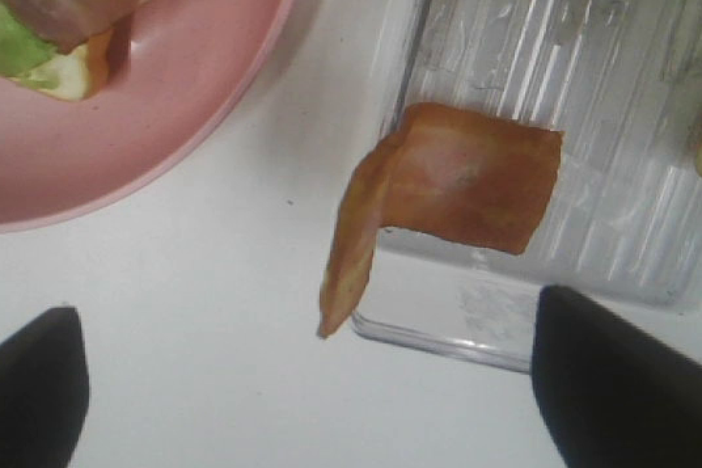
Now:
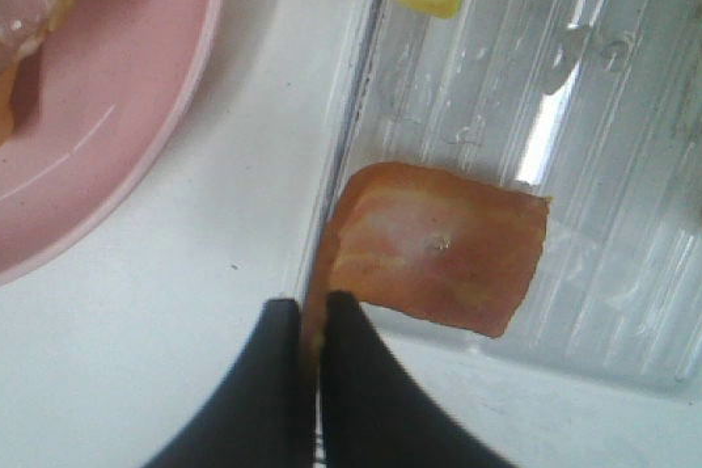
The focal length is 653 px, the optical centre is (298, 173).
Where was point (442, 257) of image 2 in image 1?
[474, 184]
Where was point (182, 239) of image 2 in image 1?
[247, 177]
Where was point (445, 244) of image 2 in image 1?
[474, 175]
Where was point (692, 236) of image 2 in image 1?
[679, 165]
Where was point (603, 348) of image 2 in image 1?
[606, 265]
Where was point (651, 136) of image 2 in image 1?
[644, 81]
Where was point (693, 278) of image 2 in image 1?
[680, 202]
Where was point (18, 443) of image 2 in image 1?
[95, 369]
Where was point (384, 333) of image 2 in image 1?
[421, 258]
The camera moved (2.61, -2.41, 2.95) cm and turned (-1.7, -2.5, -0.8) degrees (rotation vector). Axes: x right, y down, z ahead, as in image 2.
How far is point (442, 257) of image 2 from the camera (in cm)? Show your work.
Same point in image 1: (474, 184)
Lens distortion: small
With the camera's turn undone = (474, 184) rotated by (1.7, 2.5, 0.8) degrees = (505, 167)
Shift in y = 167 - 257 = -90 px
Pixels from centre = 167 - 173 = -6 px
Depth = (focal length * move down - pixels from centre * move ahead) / shift = (653 * (-2.41) - (-6) * 2.95) / (-90) = (-1573.73 - (-17.7)) / (-90) = -1556.03 / (-90) = 17.3 cm
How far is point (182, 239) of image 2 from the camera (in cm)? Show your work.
Same point in image 1: (247, 177)
Lens distortion: small
With the camera's turn undone = (247, 177) rotated by (1.7, 2.5, 0.8) degrees = (276, 157)
Shift in x = 276 - 182 = 94 px
Pixels from centre = 276 - 298 = -22 px
Depth = (focal length * move right - pixels from centre * move ahead) / shift = (653 * 2.61 - (-22) * 2.95) / 94 = (1704.33 - (-64.9)) / 94 = 1769.23 / 94 = 18.8 cm
